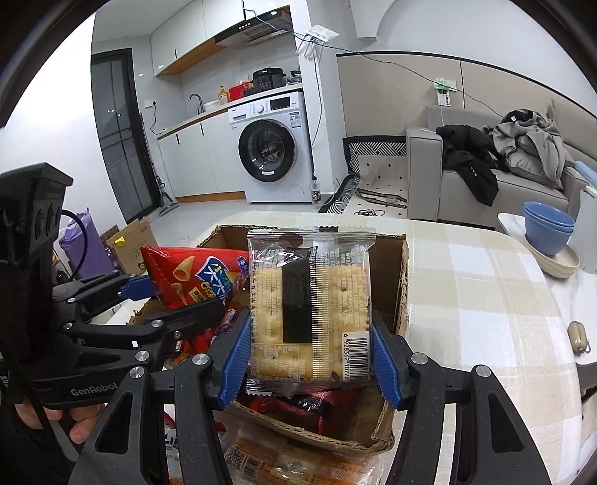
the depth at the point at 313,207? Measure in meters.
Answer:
The range from the camera to the point at 313,207 is 2.00 m.
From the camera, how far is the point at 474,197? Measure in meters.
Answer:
The range from the camera to the point at 474,197 is 1.24 m.
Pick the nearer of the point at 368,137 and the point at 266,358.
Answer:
Of the point at 368,137 and the point at 266,358, the lower depth value goes to the point at 266,358.
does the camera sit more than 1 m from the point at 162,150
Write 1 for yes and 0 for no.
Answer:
1
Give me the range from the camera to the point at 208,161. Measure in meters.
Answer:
From the lens, the point at 208,161 is about 2.04 m away.
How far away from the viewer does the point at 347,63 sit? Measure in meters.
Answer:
The camera sees the point at 347,63 at a depth of 1.60 m.
